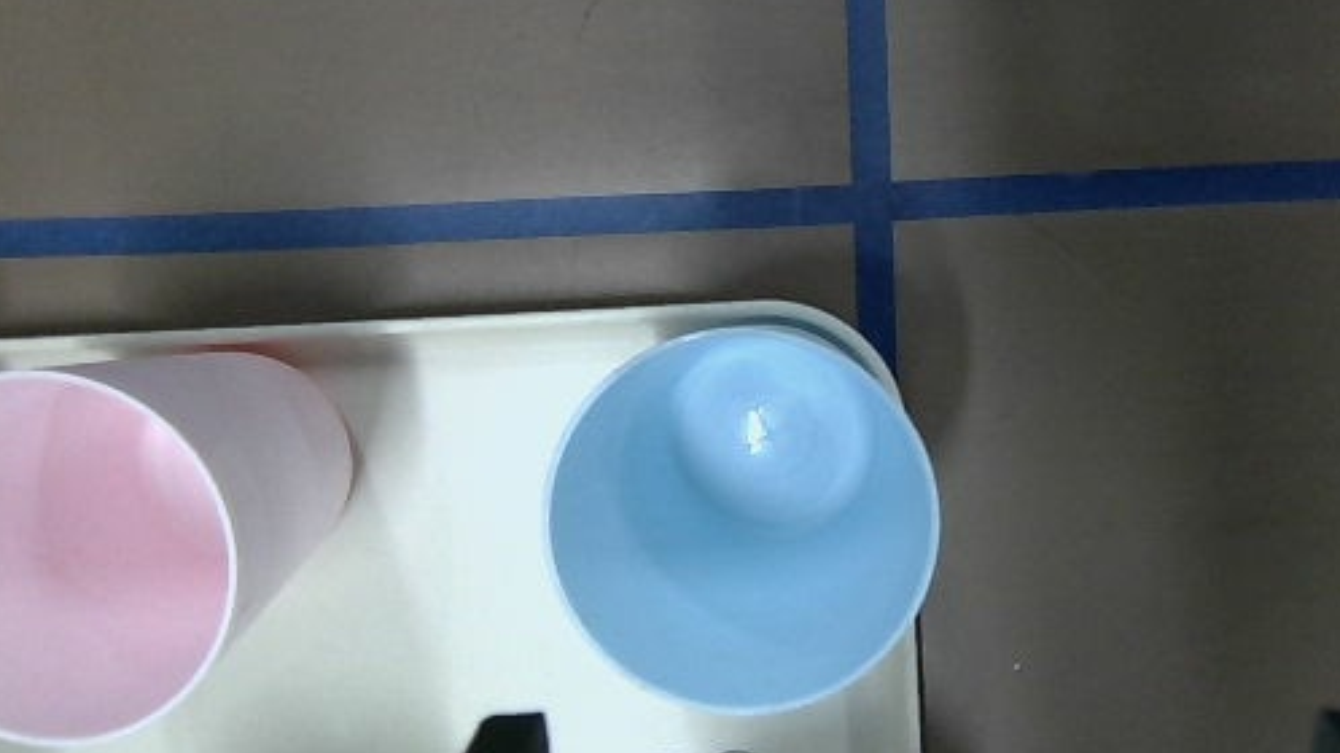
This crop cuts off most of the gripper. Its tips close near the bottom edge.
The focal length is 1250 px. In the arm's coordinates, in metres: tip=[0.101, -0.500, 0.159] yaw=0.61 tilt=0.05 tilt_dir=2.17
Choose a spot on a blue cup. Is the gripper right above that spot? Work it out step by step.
Blue cup: at (741, 493)
Spot straight below the gripper: (911, 543)
Error right in the picture: about -0.041 m
Error up in the picture: about -0.004 m
Picture right, in the arm's axes = (cos(yaw), sin(yaw)) = (cos(0.61), sin(0.61)) = (0.820, 0.573)
Picture up, in the arm's axes = (-sin(yaw), cos(yaw)) = (-0.573, 0.820)
Move = error right * picture right + error up * picture up = -0.041 * (0.820, 0.573) + (-0.004) * (-0.573, 0.820) = (-0.031, -0.027) m
Target = tip + move = (0.101, -0.500) + (-0.031, -0.027) = (0.070, -0.527) m
Distance to move = sqrt((-0.031)^2 + (-0.027)^2) = 0.041 m
Lined up (within 0.02 m)? 0.041 >= 0.02, so no
